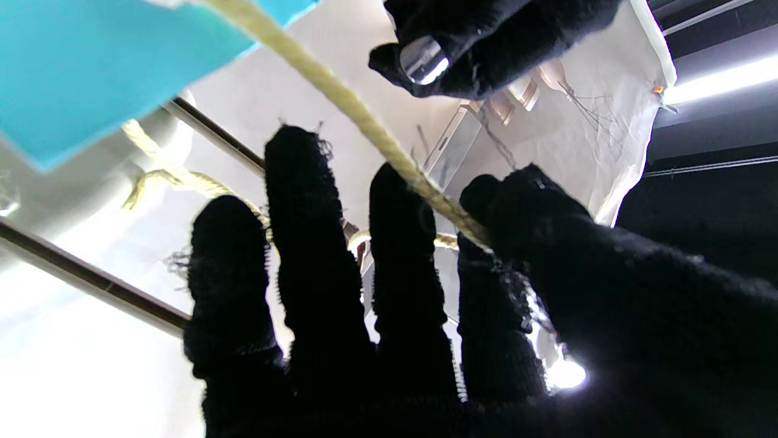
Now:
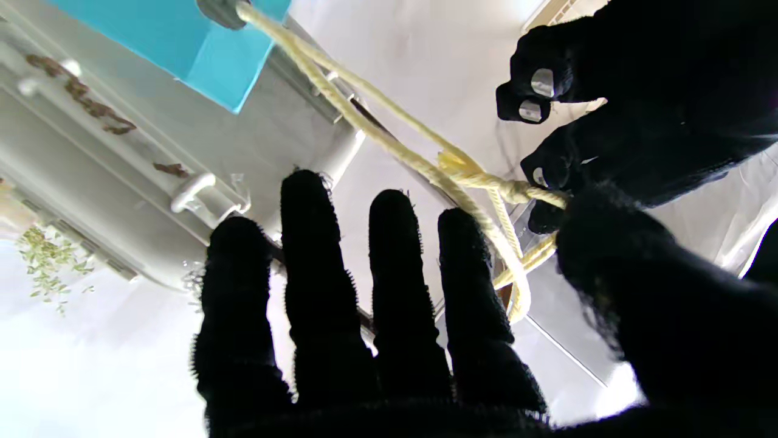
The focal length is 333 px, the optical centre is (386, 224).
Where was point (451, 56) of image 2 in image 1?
[324, 47]
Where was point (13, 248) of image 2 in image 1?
out of view
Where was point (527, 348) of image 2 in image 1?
hidden
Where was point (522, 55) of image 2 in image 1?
moved
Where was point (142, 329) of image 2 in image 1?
out of view
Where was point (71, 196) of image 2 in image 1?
out of view
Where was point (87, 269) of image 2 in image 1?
out of view
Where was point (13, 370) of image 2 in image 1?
out of view
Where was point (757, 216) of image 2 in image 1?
[610, 187]
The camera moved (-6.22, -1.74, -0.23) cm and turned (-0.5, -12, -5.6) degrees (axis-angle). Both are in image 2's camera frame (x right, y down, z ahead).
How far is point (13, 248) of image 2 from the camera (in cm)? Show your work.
Same point in image 1: out of view, so can't triangulate
Estimated depth ≈ 40.9 cm
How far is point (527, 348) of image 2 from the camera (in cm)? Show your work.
Same point in image 1: hidden, so can't triangulate
Estimated depth ≈ 59.1 cm
